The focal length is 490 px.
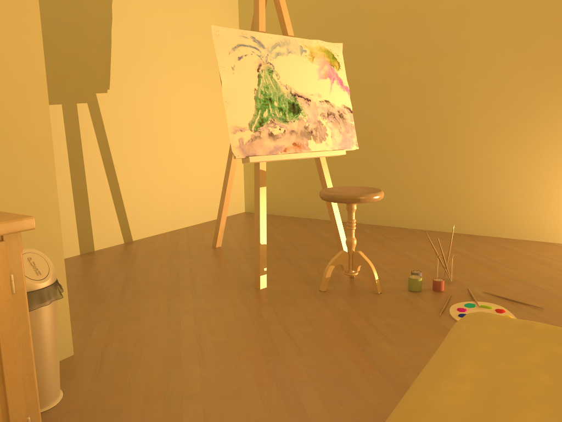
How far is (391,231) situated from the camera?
163 inches

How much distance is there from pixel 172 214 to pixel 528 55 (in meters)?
3.10

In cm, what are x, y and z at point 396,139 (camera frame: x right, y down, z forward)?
(99, -62, 419)

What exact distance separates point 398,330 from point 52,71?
2767 millimetres

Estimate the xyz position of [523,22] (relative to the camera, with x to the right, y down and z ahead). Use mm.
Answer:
(1761, -1366, 3537)

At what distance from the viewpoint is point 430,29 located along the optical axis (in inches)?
153

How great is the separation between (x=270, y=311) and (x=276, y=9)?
184 centimetres

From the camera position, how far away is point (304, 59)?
9.98 feet

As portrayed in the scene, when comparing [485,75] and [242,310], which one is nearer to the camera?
[242,310]

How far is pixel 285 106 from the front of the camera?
9.48 ft

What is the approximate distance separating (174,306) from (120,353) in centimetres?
53

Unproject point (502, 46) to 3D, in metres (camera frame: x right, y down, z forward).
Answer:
(1.65, -1.23, 3.63)

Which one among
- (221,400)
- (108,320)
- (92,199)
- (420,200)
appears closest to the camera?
(221,400)

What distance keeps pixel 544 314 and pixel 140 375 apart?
1.85m

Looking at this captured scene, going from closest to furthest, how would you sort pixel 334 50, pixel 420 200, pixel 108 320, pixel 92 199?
pixel 108 320 < pixel 334 50 < pixel 92 199 < pixel 420 200

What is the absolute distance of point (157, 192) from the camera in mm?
4150

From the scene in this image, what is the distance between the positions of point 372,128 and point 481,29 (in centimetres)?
113

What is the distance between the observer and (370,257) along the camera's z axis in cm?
335

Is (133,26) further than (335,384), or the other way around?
(133,26)

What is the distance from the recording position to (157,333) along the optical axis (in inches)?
85.6

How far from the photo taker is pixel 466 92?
3.82 m

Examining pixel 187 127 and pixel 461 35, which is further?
pixel 187 127

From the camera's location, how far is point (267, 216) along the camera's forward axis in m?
4.94
